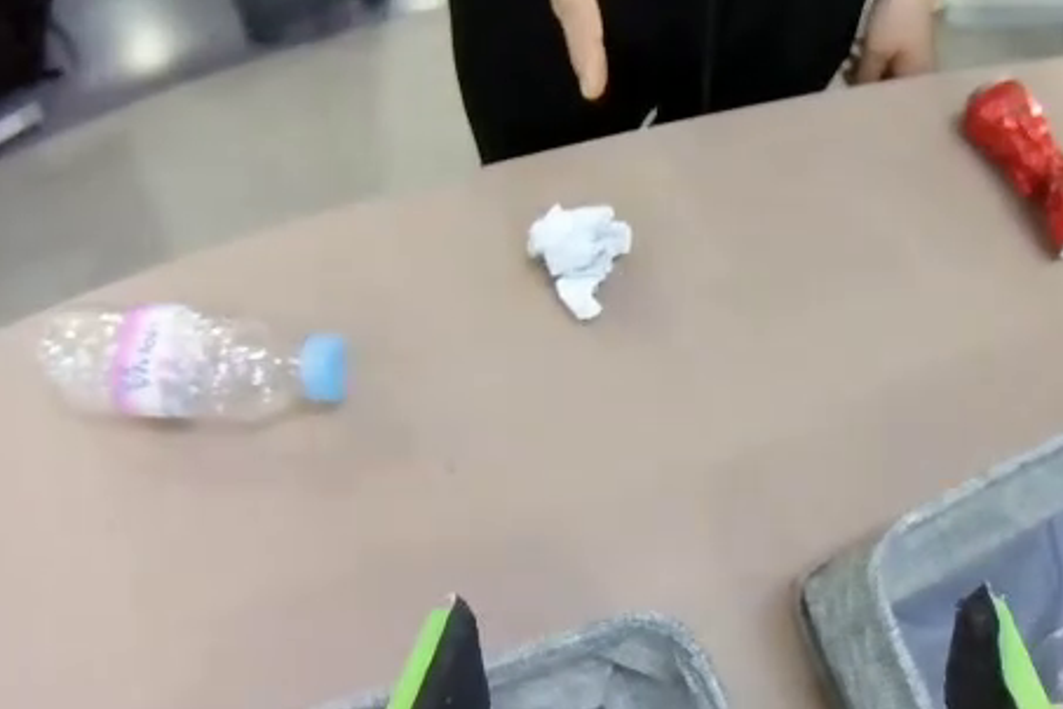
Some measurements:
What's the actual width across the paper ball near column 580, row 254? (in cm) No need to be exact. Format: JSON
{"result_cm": 5}
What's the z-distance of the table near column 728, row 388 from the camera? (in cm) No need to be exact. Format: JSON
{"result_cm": 45}
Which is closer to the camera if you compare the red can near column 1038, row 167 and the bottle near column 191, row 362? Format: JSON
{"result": "bottle"}
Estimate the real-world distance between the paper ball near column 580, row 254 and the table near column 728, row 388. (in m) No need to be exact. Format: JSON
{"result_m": 0.11}
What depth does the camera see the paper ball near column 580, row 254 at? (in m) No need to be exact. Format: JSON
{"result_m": 0.44}
